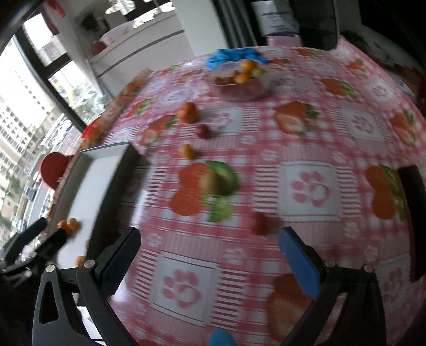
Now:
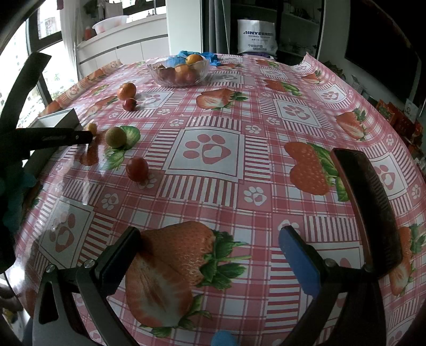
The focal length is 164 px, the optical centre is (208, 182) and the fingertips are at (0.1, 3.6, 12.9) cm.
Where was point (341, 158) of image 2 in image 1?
[402, 176]
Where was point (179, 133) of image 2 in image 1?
[278, 171]
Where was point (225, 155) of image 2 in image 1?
[328, 194]
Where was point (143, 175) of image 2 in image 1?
[266, 228]
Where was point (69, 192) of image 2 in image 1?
[176, 248]
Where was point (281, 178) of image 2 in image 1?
[366, 210]
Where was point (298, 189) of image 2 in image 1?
[378, 217]
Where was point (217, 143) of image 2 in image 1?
[318, 182]
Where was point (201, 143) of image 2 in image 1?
[304, 182]
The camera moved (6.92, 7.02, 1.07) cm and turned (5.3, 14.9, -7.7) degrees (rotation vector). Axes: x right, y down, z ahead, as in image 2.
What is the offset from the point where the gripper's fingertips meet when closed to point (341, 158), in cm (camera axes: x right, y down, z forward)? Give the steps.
Match in image 1: (402, 176)
Lens distortion: too large to triangulate
Depth by eye ≈ 15.0 cm
Right of the camera ≈ 16.1 cm
Down from the camera ≈ -2.9 cm
Offset = (right, down, depth) − fingertips = (16.1, -2.9, 15.0) − (0.1, 3.6, 12.9) = (16.0, -6.5, 2.1) cm
If I closed now, would that point be between the fingertips? no
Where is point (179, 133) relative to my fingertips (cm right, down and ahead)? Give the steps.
Match in image 1: (278, 171)
Lens distortion: small
Without the rotation = (278, 171) rotated by (-5.3, -14.9, 7.7) degrees = (232, 193)
Disparity in y = 193 − 133 = 60 px
Pixels from centre = 193 − 182 = 11 px
Depth = (focal length × move down − pixels from centre × move ahead) ÷ disparity = (164 × 7.02 − 11 × 1.07) ÷ 60 = (1151.28 − 11.77) ÷ 60 = 1139.51 ÷ 60 = 19.0 cm
Right of the camera ≈ -3.6 cm
Down from the camera ≈ -5.9 cm
Offset = (right, down, depth) − fingertips = (-3.6, -5.9, 19.0) − (0.1, 3.6, 12.9) = (-3.7, -9.5, 6.1) cm
If I closed now, would that point be between the fingertips? no
